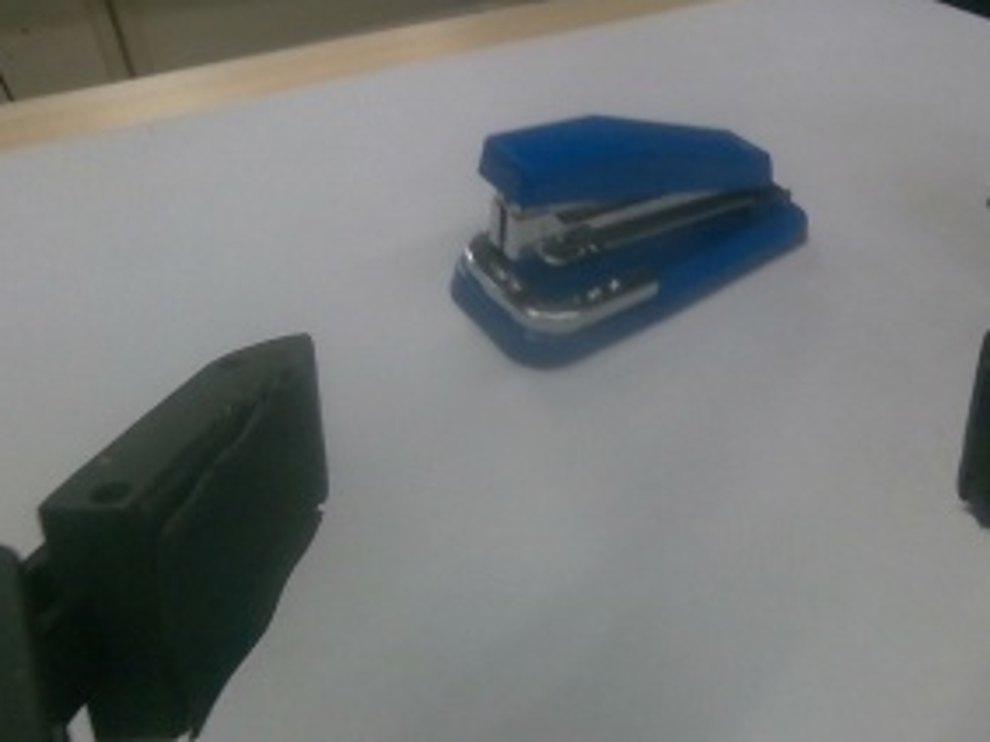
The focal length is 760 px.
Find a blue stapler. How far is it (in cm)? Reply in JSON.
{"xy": [641, 208], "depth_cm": 24.9}
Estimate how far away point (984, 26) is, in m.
0.499
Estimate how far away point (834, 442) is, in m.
0.216
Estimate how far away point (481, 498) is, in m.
0.194
